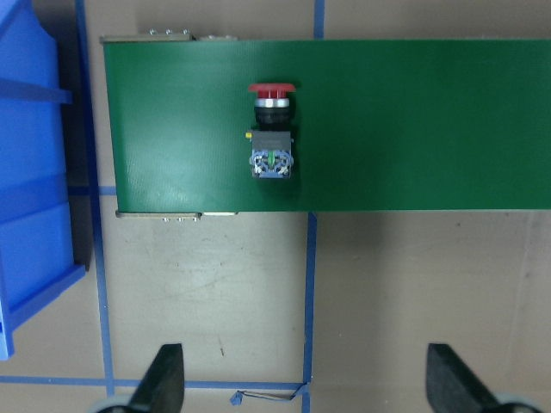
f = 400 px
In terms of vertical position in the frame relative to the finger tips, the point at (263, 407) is further down.
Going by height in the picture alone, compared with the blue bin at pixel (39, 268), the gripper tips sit lower.
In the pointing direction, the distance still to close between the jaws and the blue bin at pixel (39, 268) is 21.9 cm.
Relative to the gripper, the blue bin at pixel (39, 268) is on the left.
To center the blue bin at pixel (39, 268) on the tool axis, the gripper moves 24.3 cm to the left and 2.6 cm down.
